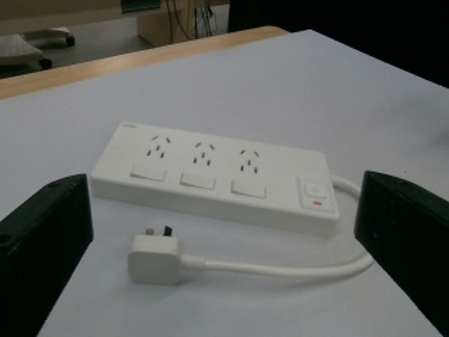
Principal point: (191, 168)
Input: Using the camera axes x right, y up, z forward, what are the x, y, z coordinates of the white power strip in cm?
Output: (5.0, -1.1, 26.8)
Input: x, y, z in cm of the plug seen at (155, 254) relative to the camera (x right, y up, z forward)?
Output: (-2.4, -5.7, 20.2)
